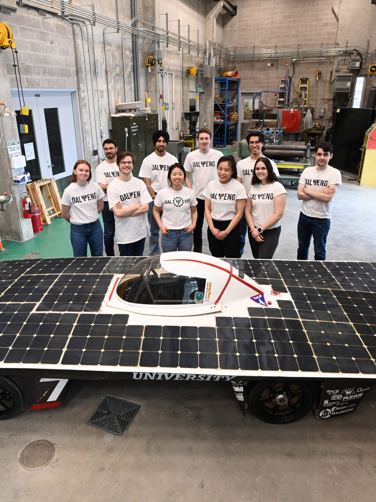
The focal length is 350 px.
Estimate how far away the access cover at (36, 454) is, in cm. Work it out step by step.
Opposite edges: (20, 454), (54, 454)
Physical size ≈ 23.8 cm
Size in pixels = 54 − 20 = 34 px
Distance = focal length × physical size ÷ size in pixels = 350 × 23.8 ÷ 34 = 245.0 cm
